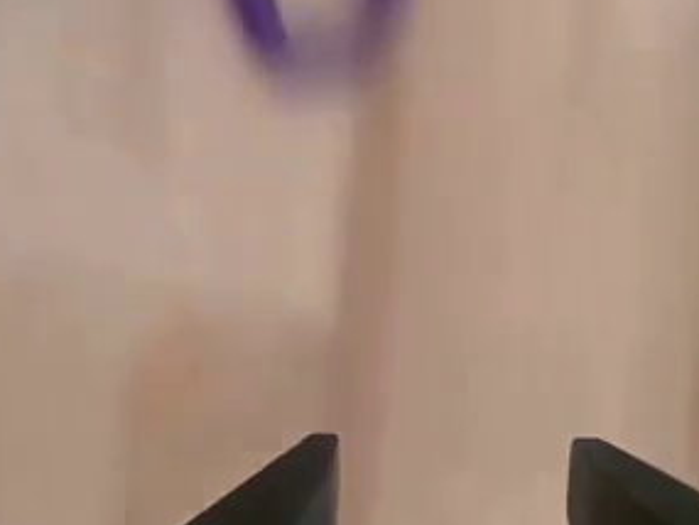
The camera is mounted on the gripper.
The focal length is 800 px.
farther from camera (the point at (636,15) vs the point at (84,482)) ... The point at (636,15)
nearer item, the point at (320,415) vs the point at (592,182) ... The point at (320,415)
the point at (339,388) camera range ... 0.198 meters
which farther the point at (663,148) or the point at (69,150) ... The point at (663,148)
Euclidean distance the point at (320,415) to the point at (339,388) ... 0.008 meters
